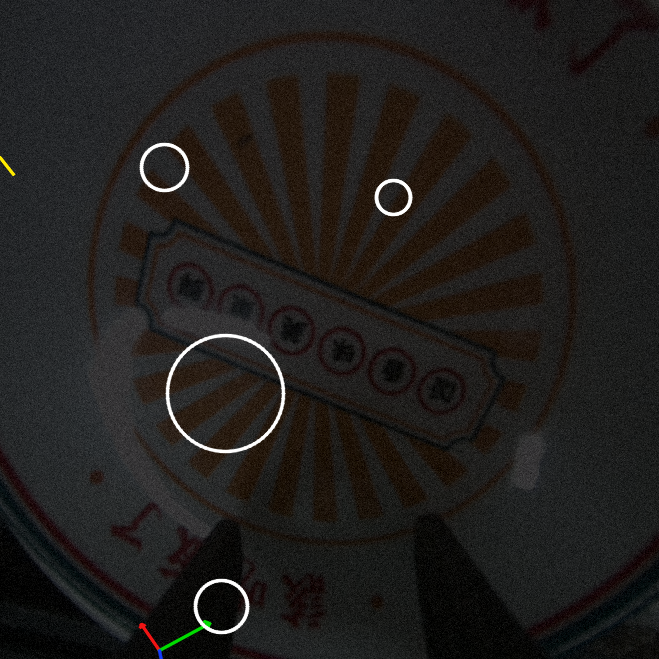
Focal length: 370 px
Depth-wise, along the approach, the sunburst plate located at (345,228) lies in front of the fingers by 3.0 cm.
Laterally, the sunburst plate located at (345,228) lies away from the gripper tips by 0.5 cm to the right.
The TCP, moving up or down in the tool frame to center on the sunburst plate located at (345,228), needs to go 6.6 cm up.
